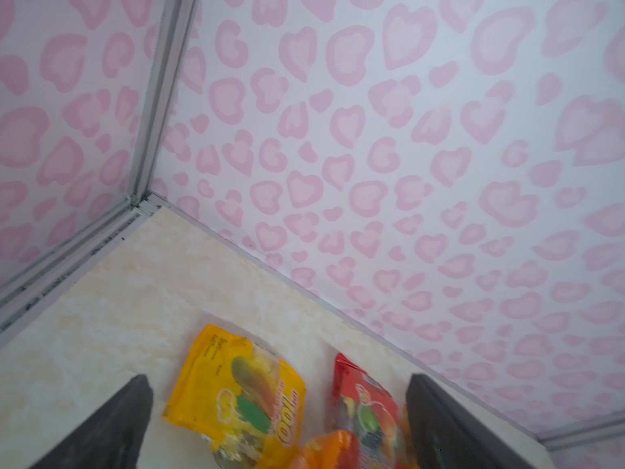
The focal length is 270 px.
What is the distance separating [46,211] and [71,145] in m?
0.101

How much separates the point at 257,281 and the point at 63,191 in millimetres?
355

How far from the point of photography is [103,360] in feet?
1.043

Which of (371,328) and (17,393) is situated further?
(371,328)

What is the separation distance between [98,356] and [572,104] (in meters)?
0.730

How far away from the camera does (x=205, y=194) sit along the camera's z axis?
0.564 meters

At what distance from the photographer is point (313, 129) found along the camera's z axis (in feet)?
1.570

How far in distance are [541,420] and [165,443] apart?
94.9cm

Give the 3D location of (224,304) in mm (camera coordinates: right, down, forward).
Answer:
(-162, 119, 474)

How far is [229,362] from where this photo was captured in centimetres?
36.2

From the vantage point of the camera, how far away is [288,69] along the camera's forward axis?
434mm

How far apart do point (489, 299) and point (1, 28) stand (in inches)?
32.15

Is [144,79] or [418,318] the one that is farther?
[418,318]

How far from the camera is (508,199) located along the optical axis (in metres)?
0.514

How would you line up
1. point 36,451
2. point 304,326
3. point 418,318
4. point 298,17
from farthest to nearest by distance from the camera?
point 418,318
point 304,326
point 298,17
point 36,451

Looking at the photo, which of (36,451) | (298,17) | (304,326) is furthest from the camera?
(304,326)

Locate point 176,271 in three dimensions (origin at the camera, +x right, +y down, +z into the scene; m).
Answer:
(-0.247, 0.061, 0.459)

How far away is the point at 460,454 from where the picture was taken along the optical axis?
7.3 centimetres

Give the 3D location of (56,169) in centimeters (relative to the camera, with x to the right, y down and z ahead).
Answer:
(-35.4, -8.4, 33.2)

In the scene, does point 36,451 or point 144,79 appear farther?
point 144,79

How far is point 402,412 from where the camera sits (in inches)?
21.67

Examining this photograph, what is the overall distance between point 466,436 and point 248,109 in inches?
19.50

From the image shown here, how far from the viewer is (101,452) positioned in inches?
2.46
